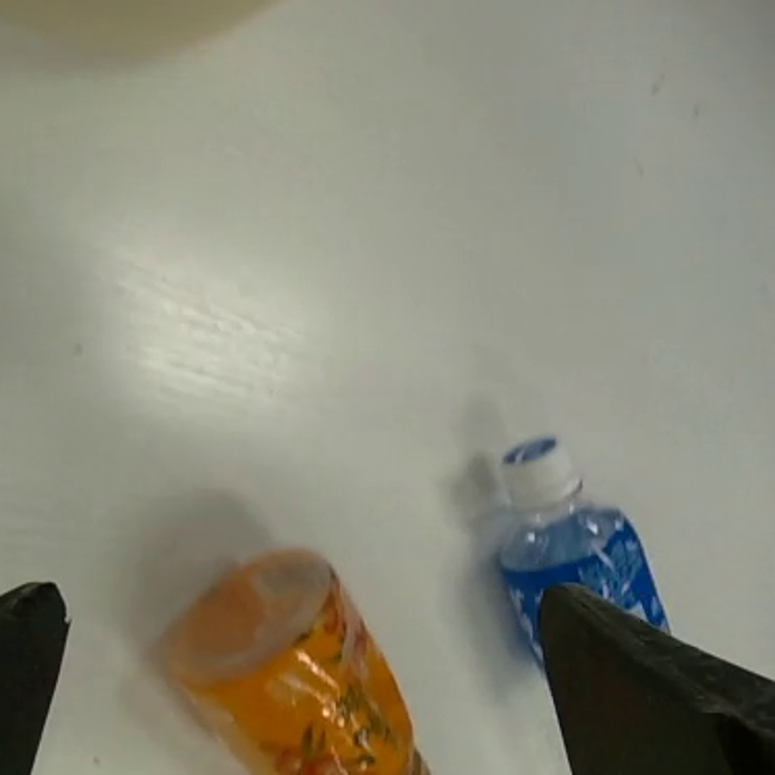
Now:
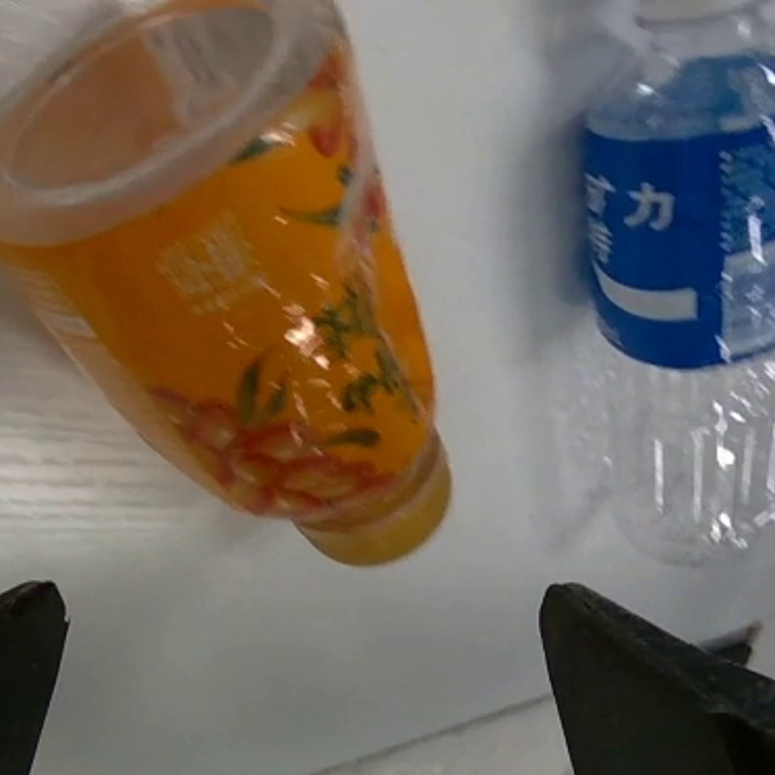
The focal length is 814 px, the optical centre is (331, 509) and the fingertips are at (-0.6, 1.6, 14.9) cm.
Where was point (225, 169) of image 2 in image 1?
[290, 648]
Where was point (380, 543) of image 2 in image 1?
out of view
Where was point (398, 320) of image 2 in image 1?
[383, 694]
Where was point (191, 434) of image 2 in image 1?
[279, 766]
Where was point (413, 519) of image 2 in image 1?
out of view
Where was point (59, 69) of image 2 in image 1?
[207, 596]
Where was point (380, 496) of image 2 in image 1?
out of view
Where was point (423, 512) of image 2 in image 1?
out of view
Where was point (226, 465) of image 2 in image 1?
out of view
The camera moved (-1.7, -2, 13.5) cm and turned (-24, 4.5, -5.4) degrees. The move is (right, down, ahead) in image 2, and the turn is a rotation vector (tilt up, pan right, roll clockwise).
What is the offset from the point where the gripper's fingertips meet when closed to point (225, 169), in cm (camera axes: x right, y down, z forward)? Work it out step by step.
Same point in image 1: (290, 648)
Lens distortion: small
With the camera's turn undone = (290, 648) rotated by (24, -4.5, 5.4) degrees = (227, 294)
Shift in y = 294 - 169 = 125 px
Pixels from centre = 294 - 509 = -215 px
Depth = (focal length · move down - pixels from centre · move ahead) / shift = (814 · (-2) - (-215) · 13.5) / 125 = (-1628 - (-2902.5)) / 125 = 1274.5 / 125 = 10.2 cm
Right of the camera = (x - centre x) · depth / focal length = (225 - 331) · 10.2 / 814 = -1.3 cm
Down from the camera = (y - centre y) · depth / focal length = (169 - 509) · 10.2 / 814 = -4.3 cm
Offset = (right, down, depth) - fingertips = (-1.3, -4.3, 10.2) - (-0.6, 1.6, 14.9) = (-0.7, -5.9, -4.7) cm
Is that point where the fingertips would close? no
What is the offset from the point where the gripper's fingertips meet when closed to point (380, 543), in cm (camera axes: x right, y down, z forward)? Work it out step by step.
Same point in image 1: out of view, so can't triangulate
Depth by eye ≈ 18.2 cm
Right of the camera = (x - centre x) · depth / focal length = (380 - 331) · 18.2 / 814 = 1.1 cm
Down from the camera = (y - centre y) · depth / focal length = (543 - 509) · 18.2 / 814 = 0.8 cm
Offset = (right, down, depth) - fingertips = (1.1, 0.8, 18.2) - (-0.6, 1.6, 14.9) = (1.7, -0.8, 3.3) cm
Is that point where the fingertips would close? no
